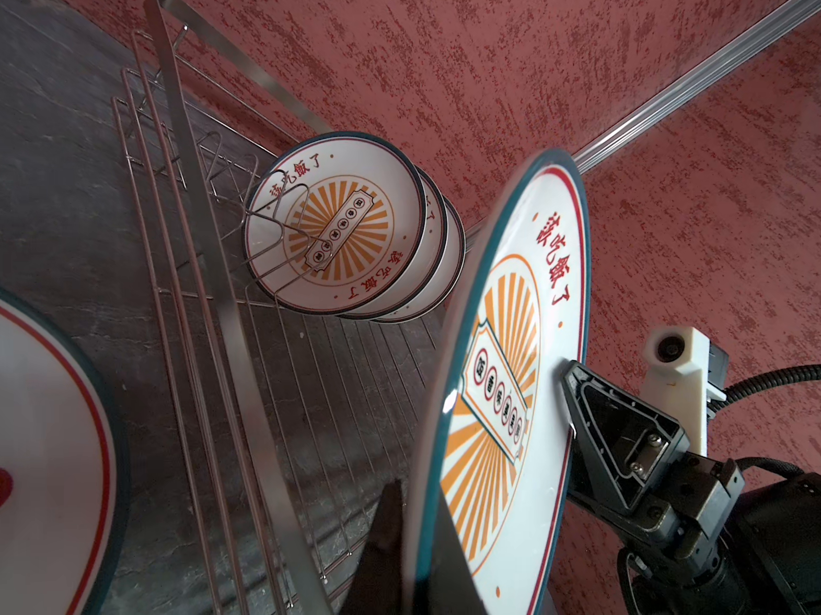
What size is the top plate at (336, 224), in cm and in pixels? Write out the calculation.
Physical span ~ 17.8 cm
Opposite edges: (282, 303), (389, 143)
Span in pixels = sqrt((389 - 282)**2 + (303 - 143)**2) = 192 px
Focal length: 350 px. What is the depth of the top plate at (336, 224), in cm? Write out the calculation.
Distance from the camera = focal length * physical span / span in pixels = 350 * 17.8 / 192 = 32.4 cm
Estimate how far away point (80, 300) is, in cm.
21.5
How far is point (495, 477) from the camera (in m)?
0.164
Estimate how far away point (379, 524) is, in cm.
7.7
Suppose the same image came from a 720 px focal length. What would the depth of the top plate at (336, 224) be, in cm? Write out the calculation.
Distance from the camera = focal length * physical span / span in pixels = 720 * 17.8 / 192 = 66.8 cm
